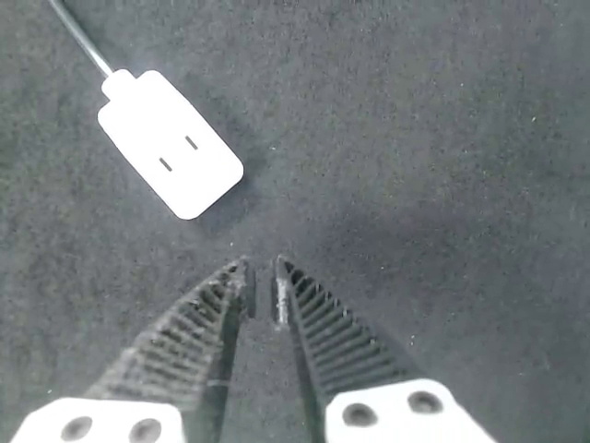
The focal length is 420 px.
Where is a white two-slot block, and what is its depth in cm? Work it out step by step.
Location: (167, 140)
Opposite edges: (109, 76), (218, 198)
Size in pixels = √((218 − 109)² + (198 − 76)²) = 164 px
Physical size ≈ 5.8 cm
Depth = focal length × physical size ÷ size in pixels = 420 × 5.8 ÷ 164 = 14.9 cm
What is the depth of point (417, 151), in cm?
18.0
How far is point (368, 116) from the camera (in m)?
0.18
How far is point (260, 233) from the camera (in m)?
0.17
